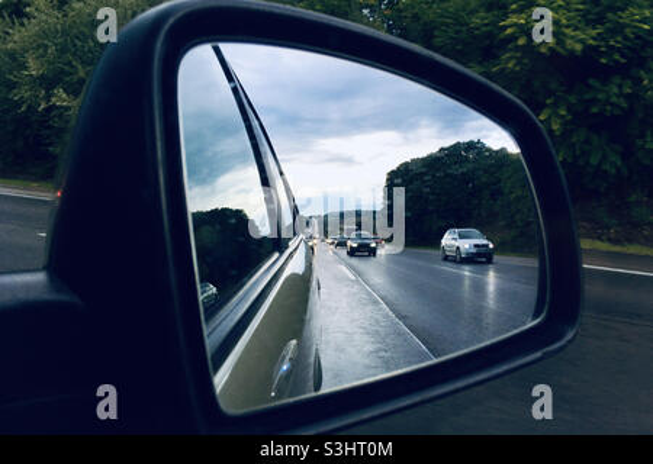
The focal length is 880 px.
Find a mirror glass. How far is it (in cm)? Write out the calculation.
Position in the image: (344, 222)
Edge pixels: (179, 109), (510, 332)
Span in the image = sqrt((510 - 179)**2 + (332 - 109)**2) = 399 px
Real span ~ 17.0 cm
Distance = focal length * real span / span in the image = 880 * 17.0 / 399 = 37.5 cm
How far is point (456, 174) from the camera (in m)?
0.378
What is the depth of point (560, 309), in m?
0.390
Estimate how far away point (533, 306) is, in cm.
40.5
